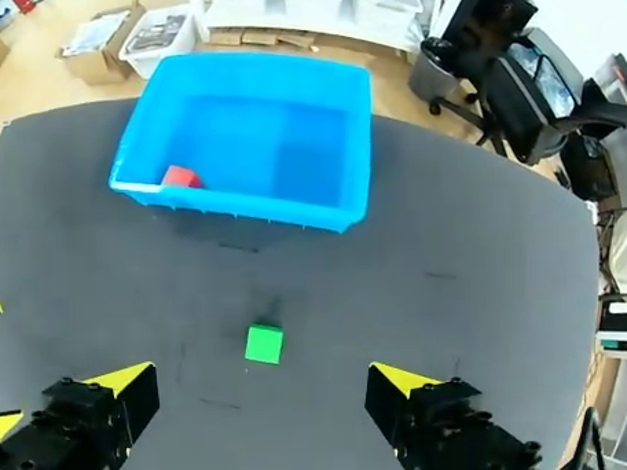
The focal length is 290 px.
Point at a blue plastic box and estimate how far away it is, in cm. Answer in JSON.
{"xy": [270, 129], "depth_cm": 29.5}
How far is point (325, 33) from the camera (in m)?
1.120
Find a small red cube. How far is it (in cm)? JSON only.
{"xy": [184, 177], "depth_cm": 25.8}
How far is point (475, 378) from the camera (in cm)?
25.7
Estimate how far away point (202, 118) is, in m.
0.300
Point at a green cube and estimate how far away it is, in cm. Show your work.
Pixel: (264, 337)
Edge pixels: (261, 362), (267, 325)
Apparent span = sqrt((267 - 261)**2 + (362 - 325)**2) = 37 px
Physical span ~ 3.3 cm
Distance from the camera = focal length * physical span / apparent span = 290 * 3.3 / 37 = 25.9 cm
